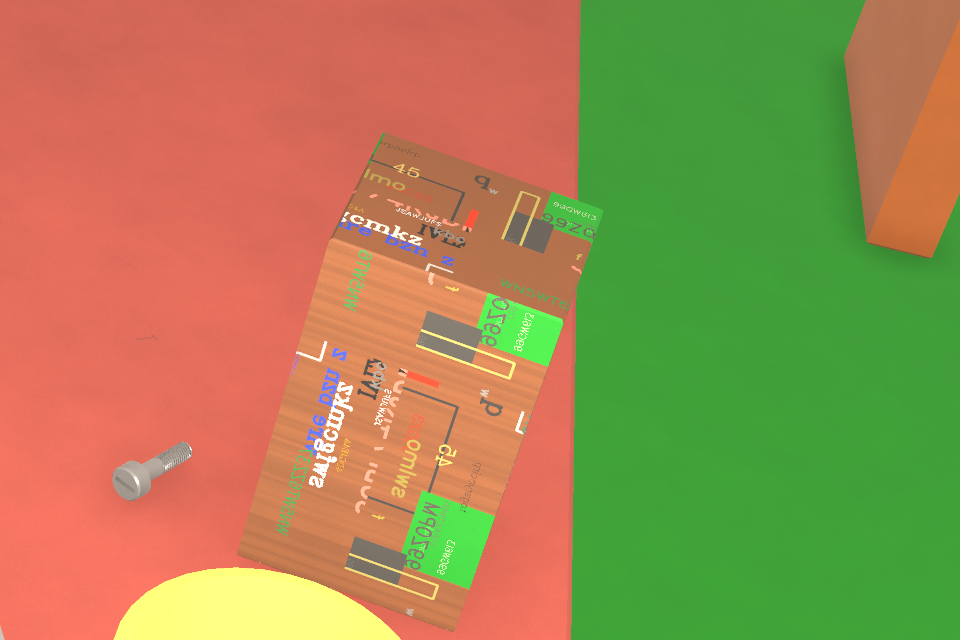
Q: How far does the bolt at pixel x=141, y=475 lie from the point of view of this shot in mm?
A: about 954 mm
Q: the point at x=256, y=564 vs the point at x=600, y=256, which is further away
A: the point at x=600, y=256
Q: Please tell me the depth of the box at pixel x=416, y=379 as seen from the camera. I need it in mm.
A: about 902 mm
